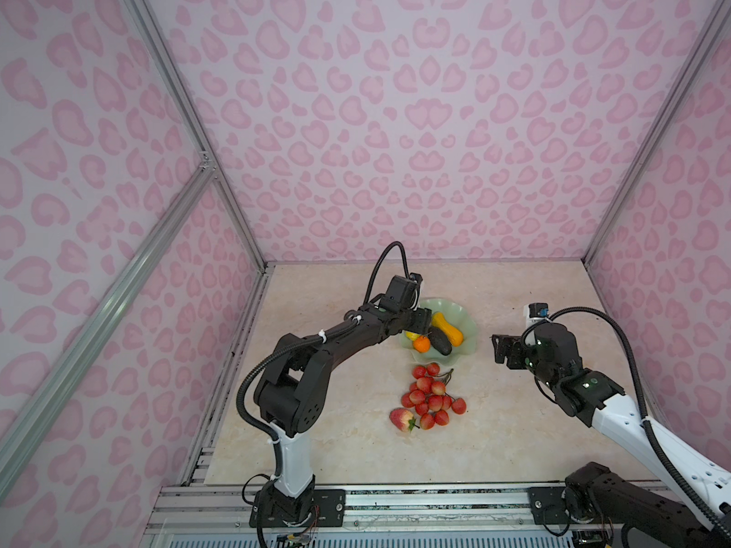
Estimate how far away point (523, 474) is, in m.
0.798
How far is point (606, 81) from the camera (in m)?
0.833
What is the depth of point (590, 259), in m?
1.240
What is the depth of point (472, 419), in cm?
87.6
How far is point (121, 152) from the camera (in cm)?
68.4
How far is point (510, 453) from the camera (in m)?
0.825
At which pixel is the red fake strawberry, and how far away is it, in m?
(404, 419), 0.834 m
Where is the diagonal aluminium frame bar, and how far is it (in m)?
(158, 233), 0.747 m
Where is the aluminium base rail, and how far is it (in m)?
(398, 511), 0.755 m
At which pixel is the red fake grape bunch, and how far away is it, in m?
(427, 395), 0.867 m
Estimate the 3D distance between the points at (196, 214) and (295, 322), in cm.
41.1
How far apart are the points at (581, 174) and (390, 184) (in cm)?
57.1
